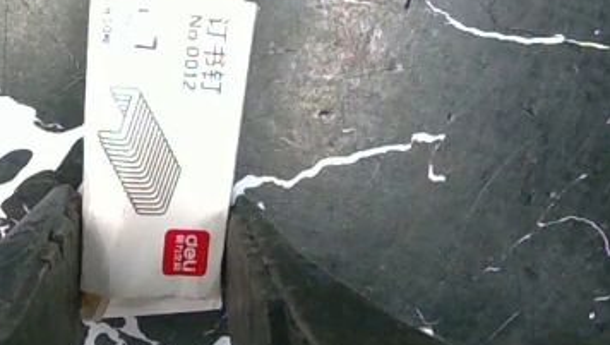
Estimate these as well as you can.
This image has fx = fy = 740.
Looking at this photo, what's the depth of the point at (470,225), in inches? 6.6
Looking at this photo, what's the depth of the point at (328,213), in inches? 6.3
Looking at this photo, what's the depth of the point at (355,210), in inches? 6.3
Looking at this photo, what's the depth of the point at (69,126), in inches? 5.6
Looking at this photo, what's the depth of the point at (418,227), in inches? 6.5
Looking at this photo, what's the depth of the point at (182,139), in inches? 5.1
